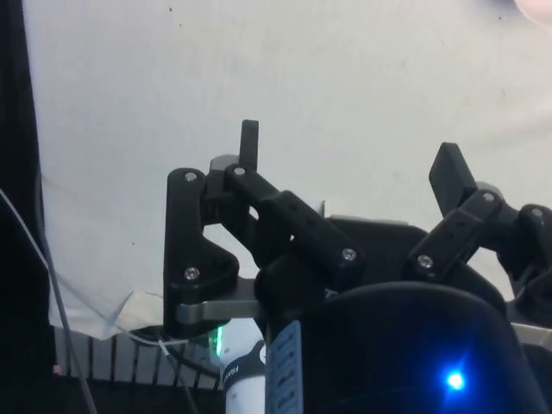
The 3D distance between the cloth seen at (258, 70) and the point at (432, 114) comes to 0.222 metres.
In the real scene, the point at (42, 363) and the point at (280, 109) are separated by 0.695 metres, point to point.
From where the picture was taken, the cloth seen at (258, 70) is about 0.605 metres away.
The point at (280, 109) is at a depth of 0.639 metres.
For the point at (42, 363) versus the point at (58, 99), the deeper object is the point at (42, 363).
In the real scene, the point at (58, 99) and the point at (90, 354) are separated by 0.531 metres, point to point.
